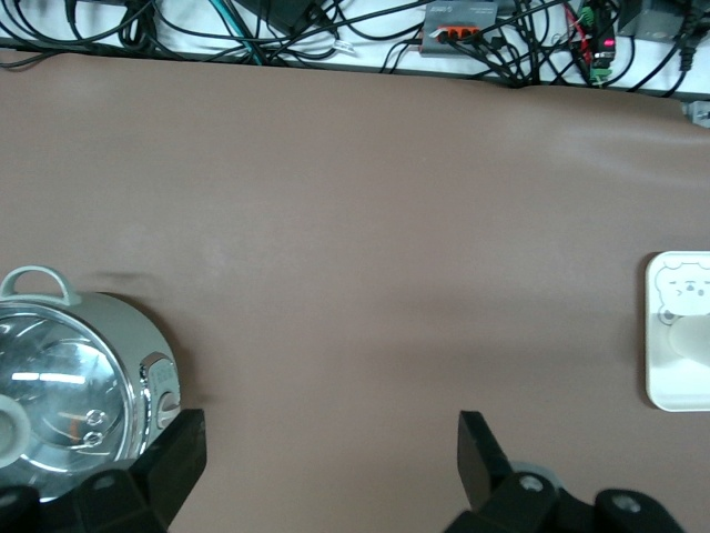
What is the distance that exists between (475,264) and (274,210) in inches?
11.14

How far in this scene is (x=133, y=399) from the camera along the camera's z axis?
44.1 cm

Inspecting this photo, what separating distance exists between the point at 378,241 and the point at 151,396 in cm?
33.0

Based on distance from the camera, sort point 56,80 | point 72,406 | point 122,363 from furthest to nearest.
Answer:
point 56,80 → point 72,406 → point 122,363

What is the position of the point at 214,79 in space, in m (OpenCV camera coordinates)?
(-0.195, -0.260, 0.578)

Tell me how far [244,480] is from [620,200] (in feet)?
2.115

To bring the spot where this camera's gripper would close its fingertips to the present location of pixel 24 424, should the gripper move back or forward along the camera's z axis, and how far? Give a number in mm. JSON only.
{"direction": "forward", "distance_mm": 241}

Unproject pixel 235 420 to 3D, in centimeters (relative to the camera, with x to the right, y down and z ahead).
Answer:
(-16.4, 19.9, 57.3)

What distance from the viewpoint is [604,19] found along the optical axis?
585 mm

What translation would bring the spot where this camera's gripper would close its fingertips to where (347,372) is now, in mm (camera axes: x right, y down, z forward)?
(-4, 74, 416)

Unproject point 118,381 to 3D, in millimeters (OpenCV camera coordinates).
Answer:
(-247, 113, 439)

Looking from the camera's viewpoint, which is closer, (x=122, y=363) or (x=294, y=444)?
(x=122, y=363)

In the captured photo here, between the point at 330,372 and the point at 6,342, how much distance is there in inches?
14.91

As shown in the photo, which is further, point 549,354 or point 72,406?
point 549,354

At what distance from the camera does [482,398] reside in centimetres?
58.7

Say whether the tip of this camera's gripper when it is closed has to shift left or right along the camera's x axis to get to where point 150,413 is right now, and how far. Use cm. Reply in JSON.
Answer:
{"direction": "left", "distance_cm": 21.3}

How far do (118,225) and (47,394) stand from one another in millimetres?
223

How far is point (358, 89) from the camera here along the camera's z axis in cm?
58.7

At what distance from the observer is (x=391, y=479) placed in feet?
1.901

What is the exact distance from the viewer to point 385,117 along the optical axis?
587mm

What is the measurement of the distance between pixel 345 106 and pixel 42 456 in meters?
0.577

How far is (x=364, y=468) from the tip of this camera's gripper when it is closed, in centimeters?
46.2

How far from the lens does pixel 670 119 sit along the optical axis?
0.604 metres

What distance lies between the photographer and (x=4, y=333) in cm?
47.8

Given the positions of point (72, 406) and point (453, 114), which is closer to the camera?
point (72, 406)

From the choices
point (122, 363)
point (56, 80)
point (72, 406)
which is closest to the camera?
point (122, 363)

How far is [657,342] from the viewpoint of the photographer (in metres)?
0.594
